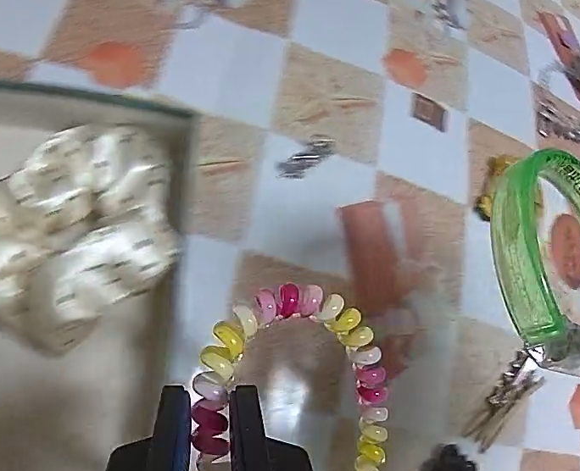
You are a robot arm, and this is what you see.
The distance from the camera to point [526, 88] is 36 centimeters.
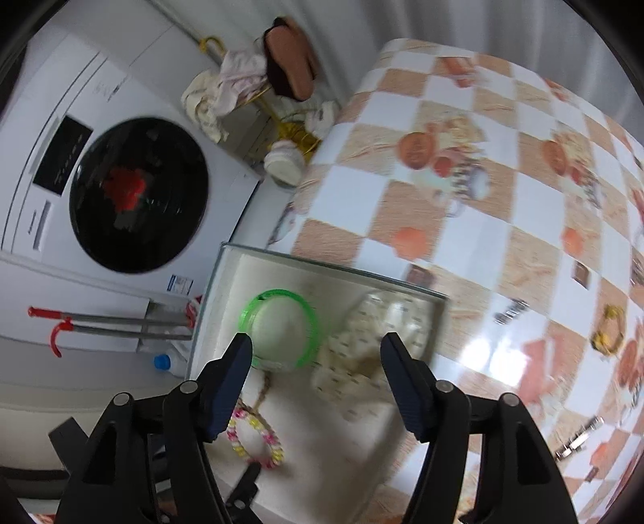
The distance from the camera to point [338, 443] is 18 centimeters.
